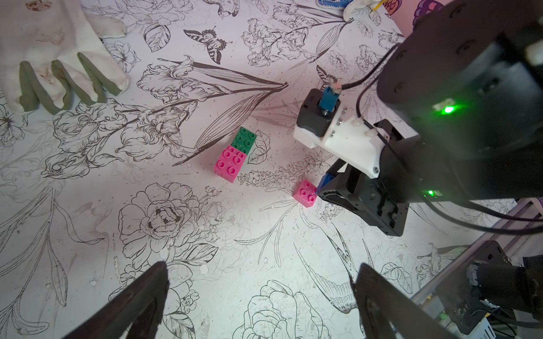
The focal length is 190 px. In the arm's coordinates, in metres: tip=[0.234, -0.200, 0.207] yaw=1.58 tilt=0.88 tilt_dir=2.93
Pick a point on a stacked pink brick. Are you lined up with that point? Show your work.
Stacked pink brick: at (230, 161)
Going straight down, the gripper lands at: (228, 257)
Error right in the picture ≈ -0.008 m
Error up in the picture ≈ 0.111 m
Picture right, in the arm's axes = (cos(yaw), sin(yaw)) = (cos(1.58), sin(1.58)) = (-0.009, 1.000)
Picture up, in the arm's axes = (-sin(yaw), cos(yaw)) = (-1.000, -0.009)
Move = error right * picture right + error up * picture up = -0.008 * (-0.009, 1.000) + 0.111 * (-1.000, -0.009) = (-0.111, -0.009) m
Goal = tip + move = (0.234, -0.200) + (-0.111, -0.009) = (0.123, -0.209) m
Length of the move = sqrt((-0.111)^2 + (-0.009)^2) = 0.111 m
Lined up (within 0.02 m)? 0.111 >= 0.02, so no
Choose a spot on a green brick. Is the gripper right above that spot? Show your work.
Green brick: at (245, 140)
Going straight down, the gripper lands at: (228, 257)
Error right in the picture ≈ 0.017 m
Error up in the picture ≈ 0.164 m
Picture right, in the arm's axes = (cos(yaw), sin(yaw)) = (cos(1.58), sin(1.58)) = (-0.009, 1.000)
Picture up, in the arm's axes = (-sin(yaw), cos(yaw)) = (-1.000, -0.009)
Move = error right * picture right + error up * picture up = 0.017 * (-0.009, 1.000) + 0.164 * (-1.000, -0.009) = (-0.164, 0.016) m
Goal = tip + move = (0.234, -0.200) + (-0.164, 0.016) = (0.070, -0.184) m
Length of the move = sqrt((-0.164)^2 + 0.016^2) = 0.165 m
Lined up (within 0.02 m)? 0.165 >= 0.02, so no
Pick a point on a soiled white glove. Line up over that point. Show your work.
Soiled white glove: at (59, 59)
Going straight down, the gripper lands at: (228, 257)
Error right in the picture ≈ -0.269 m
Error up in the picture ≈ 0.260 m
Picture right, in the arm's axes = (cos(yaw), sin(yaw)) = (cos(1.58), sin(1.58)) = (-0.009, 1.000)
Picture up, in the arm's axes = (-sin(yaw), cos(yaw)) = (-1.000, -0.009)
Move = error right * picture right + error up * picture up = -0.269 * (-0.009, 1.000) + 0.260 * (-1.000, -0.009) = (-0.258, -0.271) m
Goal = tip + move = (0.234, -0.200) + (-0.258, -0.271) = (-0.024, -0.471) m
Length of the move = sqrt((-0.258)^2 + (-0.271)^2) = 0.374 m
Already lined up (within 0.02 m)? 0.374 >= 0.02, so no
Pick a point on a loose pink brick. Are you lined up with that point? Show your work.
Loose pink brick: at (305, 193)
Going straight down, the gripper lands at: (228, 257)
Error right in the picture ≈ 0.117 m
Error up in the picture ≈ 0.086 m
Picture right, in the arm's axes = (cos(yaw), sin(yaw)) = (cos(1.58), sin(1.58)) = (-0.009, 1.000)
Picture up, in the arm's axes = (-sin(yaw), cos(yaw)) = (-1.000, -0.009)
Move = error right * picture right + error up * picture up = 0.117 * (-0.009, 1.000) + 0.086 * (-1.000, -0.009) = (-0.087, 0.116) m
Goal = tip + move = (0.234, -0.200) + (-0.087, 0.116) = (0.147, -0.084) m
Length of the move = sqrt((-0.087)^2 + 0.116^2) = 0.145 m
Lined up (within 0.02 m)? 0.145 >= 0.02, so no
